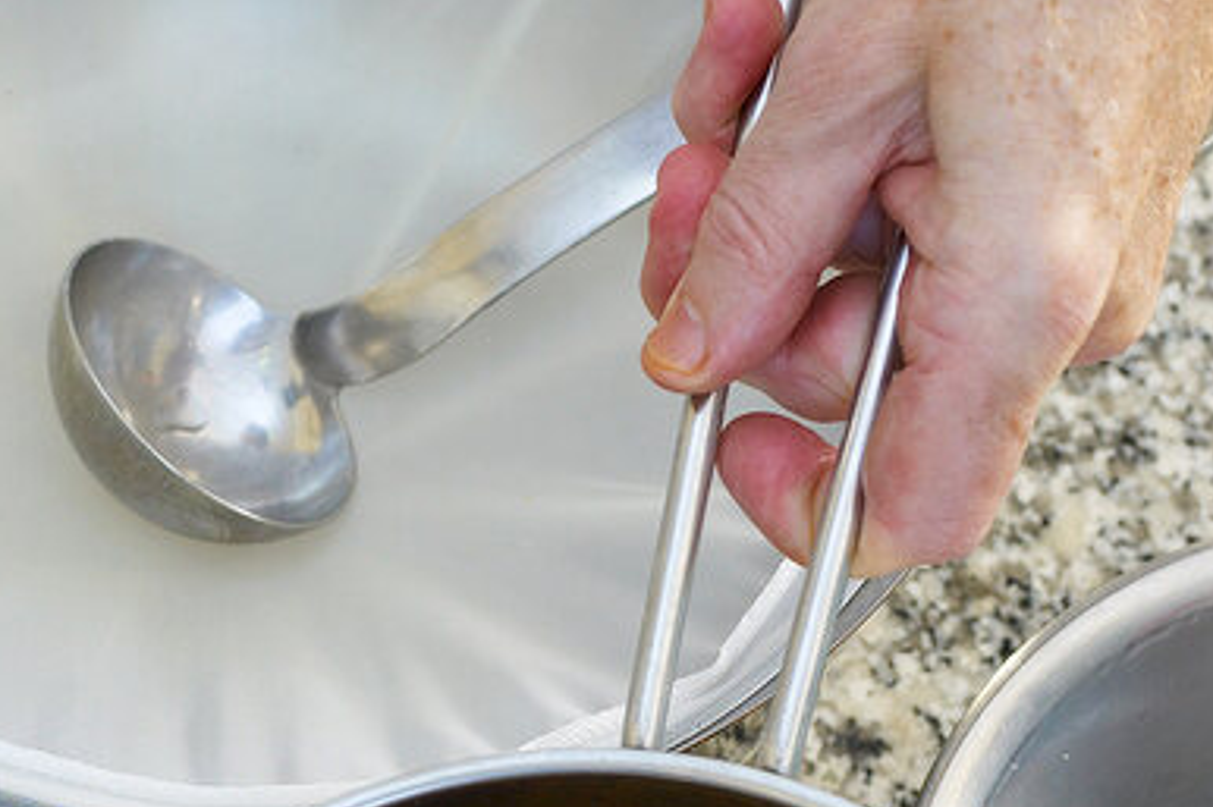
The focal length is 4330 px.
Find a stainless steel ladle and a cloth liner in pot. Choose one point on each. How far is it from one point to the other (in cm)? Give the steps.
Stainless steel ladle: pixel (274, 375), depth ≈ 95.2 cm
Cloth liner in pot: pixel (58, 61), depth ≈ 100.9 cm
Difference across the image ≈ 9.3 cm
Depth difference = 100.9 - 95.2 = 5.7 cm
Straight-line distance = sqrt(difference across the image^2 + depth difference^2) = sqrt(9.3^2 + 5.7^2) = 10.9 cm
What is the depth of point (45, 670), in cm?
91.7
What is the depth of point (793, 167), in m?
0.806
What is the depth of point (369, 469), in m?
0.970
